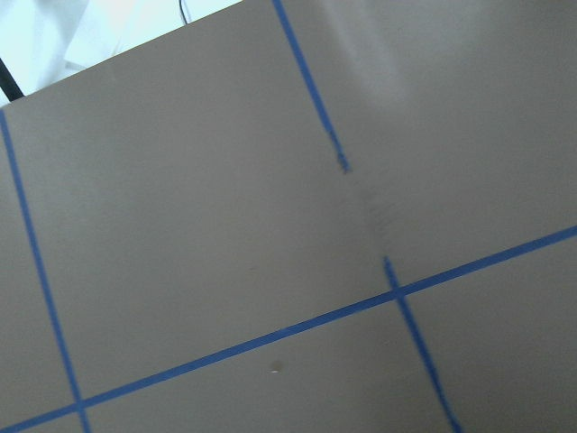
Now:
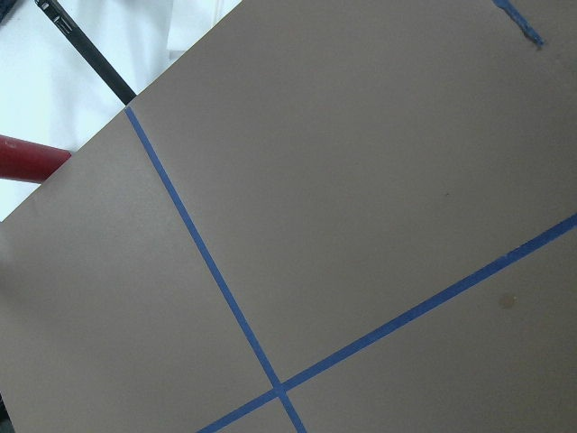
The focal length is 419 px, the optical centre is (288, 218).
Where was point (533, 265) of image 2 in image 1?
[302, 341]
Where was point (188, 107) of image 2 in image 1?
[58, 129]
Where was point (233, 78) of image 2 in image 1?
[104, 115]
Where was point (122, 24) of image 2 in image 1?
[28, 20]
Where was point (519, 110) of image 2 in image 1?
[322, 213]
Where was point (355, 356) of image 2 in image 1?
[149, 388]
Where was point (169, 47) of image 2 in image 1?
[66, 57]
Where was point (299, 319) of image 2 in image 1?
[110, 346]
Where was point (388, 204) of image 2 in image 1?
[207, 263]
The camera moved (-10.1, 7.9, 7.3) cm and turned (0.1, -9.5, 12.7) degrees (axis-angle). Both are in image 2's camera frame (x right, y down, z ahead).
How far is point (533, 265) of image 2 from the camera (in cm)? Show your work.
Match in image 1: (302, 341)
Lens distortion: small
Corrected for the turn = (302, 341) rotated by (-0.1, 9.5, -12.7) degrees = (400, 331)
Shift in x = 400 - 533 = -133 px
Pixels from centre = 400 - 288 = 112 px
Depth = (focal length × move right - pixels from centre × move ahead) / shift = (419 × (-10.1) - 112 × 7.3) / (-133) = (-4231.9 - 817.6) / (-133) = -5049.5 / (-133) = 38.0 cm
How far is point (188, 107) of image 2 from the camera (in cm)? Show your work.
Match in image 1: (58, 129)
Lens distortion: small
Corrected for the turn = (58, 129) rotated by (-0.1, 9.5, -12.7) degrees = (129, 178)
Shift in y = 178 - 107 = 71 px
Pixels from centre = 178 - 218 = -40 px
Depth = (focal length × move down - pixels from centre × move ahead) / shift = (419 × 7.9 - (-40) × 7.3) / 71 = (3310.1 - (-292)) / 71 = 3602.1 / 71 = 50.7 cm
